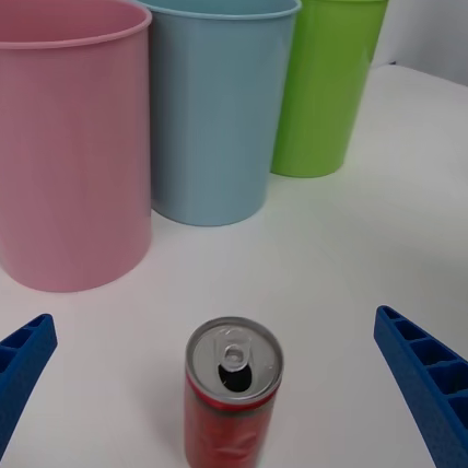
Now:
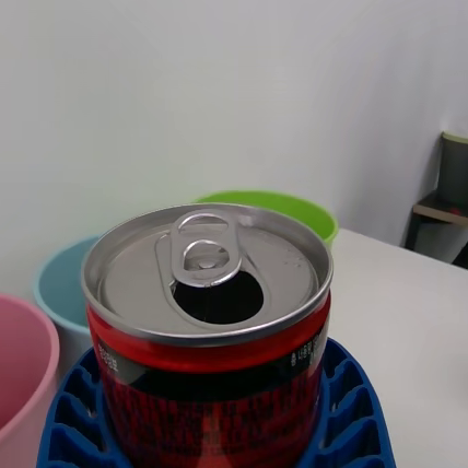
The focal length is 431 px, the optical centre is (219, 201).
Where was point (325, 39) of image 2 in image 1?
out of view
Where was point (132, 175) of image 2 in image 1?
out of view
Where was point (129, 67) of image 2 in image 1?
out of view
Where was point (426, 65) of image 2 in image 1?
out of view
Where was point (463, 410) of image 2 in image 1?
out of view
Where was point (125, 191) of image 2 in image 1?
out of view
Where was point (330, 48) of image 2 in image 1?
out of view
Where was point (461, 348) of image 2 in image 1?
out of view
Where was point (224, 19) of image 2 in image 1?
out of view
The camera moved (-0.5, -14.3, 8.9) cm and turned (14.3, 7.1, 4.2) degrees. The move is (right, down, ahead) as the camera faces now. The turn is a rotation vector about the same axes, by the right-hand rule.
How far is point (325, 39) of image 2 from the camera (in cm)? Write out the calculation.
In image 1: out of view, so can't triangulate
Estimated depth: about 74.9 cm
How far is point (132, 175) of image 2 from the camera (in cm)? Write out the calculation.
In image 1: out of view, so can't triangulate
Estimated depth: about 51.3 cm
